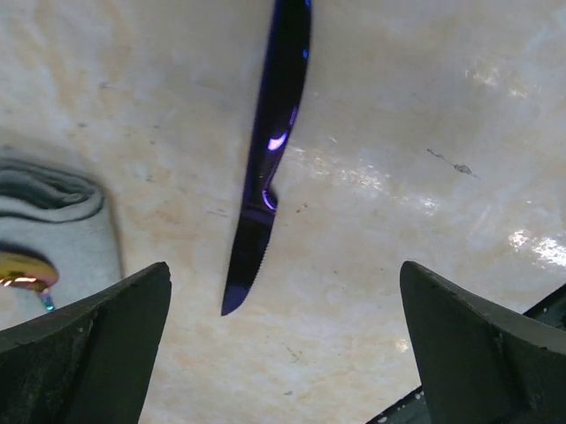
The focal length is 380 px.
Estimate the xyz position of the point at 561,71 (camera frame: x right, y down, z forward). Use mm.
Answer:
(98, -50, 131)

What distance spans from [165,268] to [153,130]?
0.078 m

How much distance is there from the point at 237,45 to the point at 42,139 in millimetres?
126

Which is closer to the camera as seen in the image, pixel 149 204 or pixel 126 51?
pixel 126 51

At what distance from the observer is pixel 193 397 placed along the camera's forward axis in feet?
1.289

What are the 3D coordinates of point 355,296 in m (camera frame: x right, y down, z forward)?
(0.045, 0.052, 0.233)

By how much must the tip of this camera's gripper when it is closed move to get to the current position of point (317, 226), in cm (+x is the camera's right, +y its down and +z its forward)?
(1.8, -1.4, 5.4)

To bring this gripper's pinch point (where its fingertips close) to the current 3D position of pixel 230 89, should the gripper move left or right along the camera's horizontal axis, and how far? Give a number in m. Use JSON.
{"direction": "left", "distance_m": 0.023}

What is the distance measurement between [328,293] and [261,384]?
15.3cm

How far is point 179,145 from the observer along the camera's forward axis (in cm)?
18.9

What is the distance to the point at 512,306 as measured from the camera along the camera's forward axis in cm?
20.9

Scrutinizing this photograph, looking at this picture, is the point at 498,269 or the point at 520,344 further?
the point at 498,269

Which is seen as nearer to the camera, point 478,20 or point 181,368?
point 478,20

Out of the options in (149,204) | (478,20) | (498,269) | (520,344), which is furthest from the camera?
(149,204)

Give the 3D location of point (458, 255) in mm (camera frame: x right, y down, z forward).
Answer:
(91, 23, 195)

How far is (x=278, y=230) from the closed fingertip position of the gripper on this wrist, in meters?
0.064

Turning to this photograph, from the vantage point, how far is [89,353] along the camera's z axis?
0.089 meters

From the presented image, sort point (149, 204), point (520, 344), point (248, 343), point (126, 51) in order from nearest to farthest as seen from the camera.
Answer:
point (520, 344)
point (126, 51)
point (149, 204)
point (248, 343)

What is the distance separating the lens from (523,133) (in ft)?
0.483

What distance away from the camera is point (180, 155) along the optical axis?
0.634 ft

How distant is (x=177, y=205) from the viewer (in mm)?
217

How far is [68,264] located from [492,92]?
0.255 meters

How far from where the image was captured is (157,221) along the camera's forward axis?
0.228m

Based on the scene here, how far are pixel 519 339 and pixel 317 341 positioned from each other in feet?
0.698

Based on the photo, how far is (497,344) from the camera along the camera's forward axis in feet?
0.256

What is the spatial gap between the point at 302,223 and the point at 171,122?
8.3cm

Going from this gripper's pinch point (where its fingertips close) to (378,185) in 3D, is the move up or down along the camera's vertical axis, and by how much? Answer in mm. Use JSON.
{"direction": "up", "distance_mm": 34}
